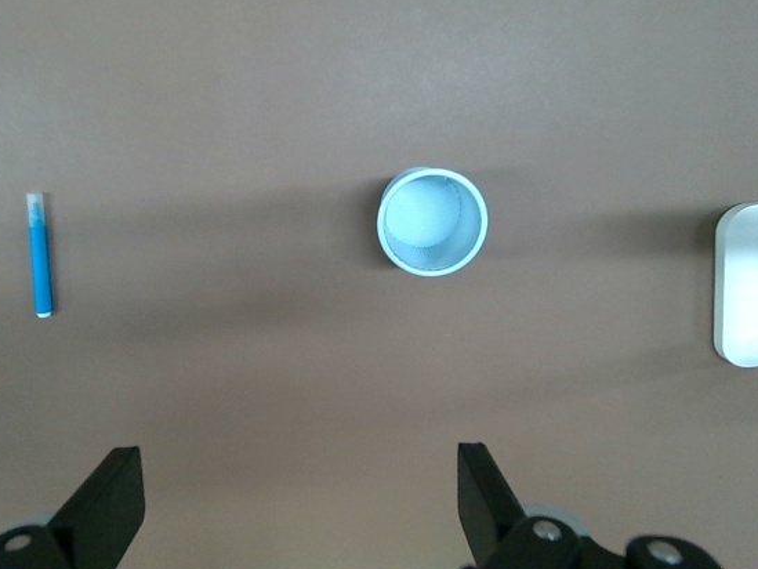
Operator: Is the light blue plastic cup at column 431, row 220 inside 50 cm of the manipulator's finger tips? Answer in JSON.
Robot: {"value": true}
